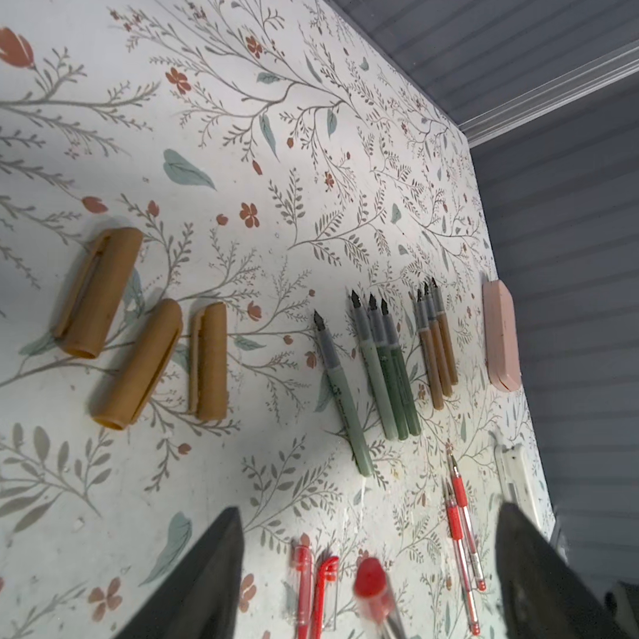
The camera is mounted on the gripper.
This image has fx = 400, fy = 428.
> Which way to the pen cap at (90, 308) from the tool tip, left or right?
Left!
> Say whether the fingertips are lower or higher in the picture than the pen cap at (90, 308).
Lower.
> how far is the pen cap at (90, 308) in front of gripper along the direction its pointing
Approx. 3.1in.
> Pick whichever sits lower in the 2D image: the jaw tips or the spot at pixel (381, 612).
The spot at pixel (381, 612).
